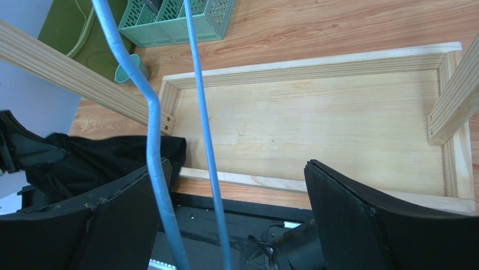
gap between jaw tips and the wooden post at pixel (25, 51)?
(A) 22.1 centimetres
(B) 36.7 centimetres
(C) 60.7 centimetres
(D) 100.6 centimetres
B
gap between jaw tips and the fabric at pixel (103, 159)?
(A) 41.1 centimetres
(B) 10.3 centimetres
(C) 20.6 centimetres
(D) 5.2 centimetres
A
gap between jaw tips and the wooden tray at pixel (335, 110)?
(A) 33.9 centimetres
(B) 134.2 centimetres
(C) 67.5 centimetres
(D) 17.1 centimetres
A
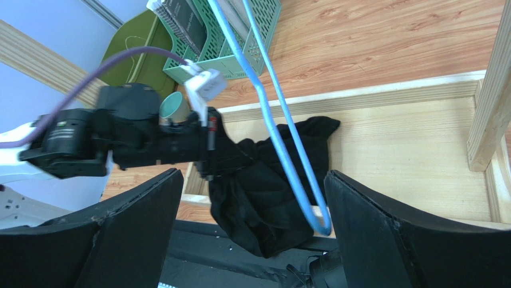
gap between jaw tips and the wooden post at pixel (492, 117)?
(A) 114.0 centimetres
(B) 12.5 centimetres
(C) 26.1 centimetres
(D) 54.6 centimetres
C
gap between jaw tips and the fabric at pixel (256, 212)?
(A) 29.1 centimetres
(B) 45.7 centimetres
A
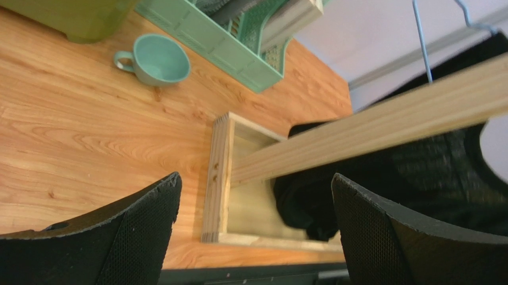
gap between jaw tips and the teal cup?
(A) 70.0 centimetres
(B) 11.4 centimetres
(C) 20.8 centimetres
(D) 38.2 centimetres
D
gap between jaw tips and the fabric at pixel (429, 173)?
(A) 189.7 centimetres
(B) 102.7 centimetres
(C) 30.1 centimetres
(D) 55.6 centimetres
C
